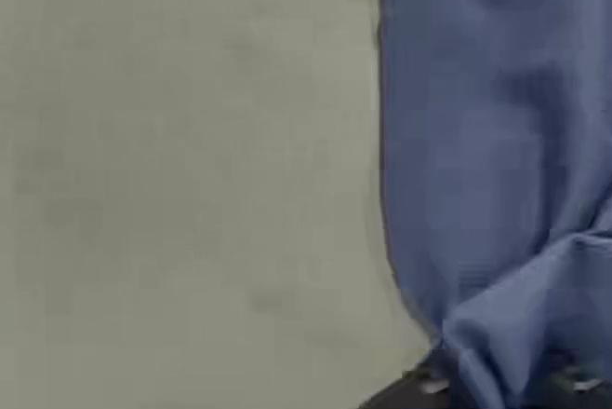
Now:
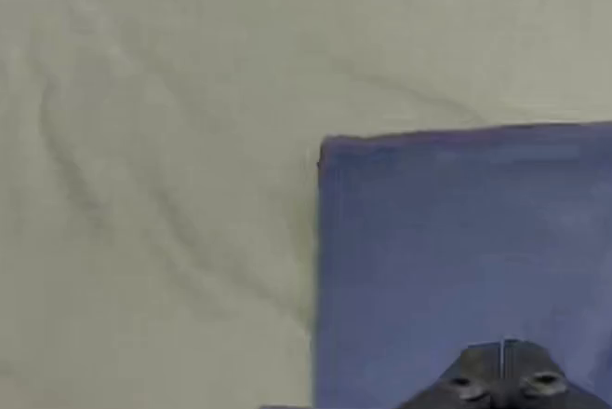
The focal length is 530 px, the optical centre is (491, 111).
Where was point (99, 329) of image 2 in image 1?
[84, 41]
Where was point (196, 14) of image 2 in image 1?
out of view
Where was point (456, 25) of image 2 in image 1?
out of view
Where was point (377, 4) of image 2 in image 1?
out of view
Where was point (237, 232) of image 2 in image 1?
out of view
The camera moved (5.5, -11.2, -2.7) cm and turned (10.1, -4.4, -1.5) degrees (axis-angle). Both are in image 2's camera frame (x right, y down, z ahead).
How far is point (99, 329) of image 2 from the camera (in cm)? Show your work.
In image 1: (84, 41)
Lens distortion: too large to triangulate
Depth by eye ≈ 20.8 cm
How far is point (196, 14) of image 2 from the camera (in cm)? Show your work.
In image 1: out of view, so can't triangulate
Depth by eye ≈ 47.2 cm
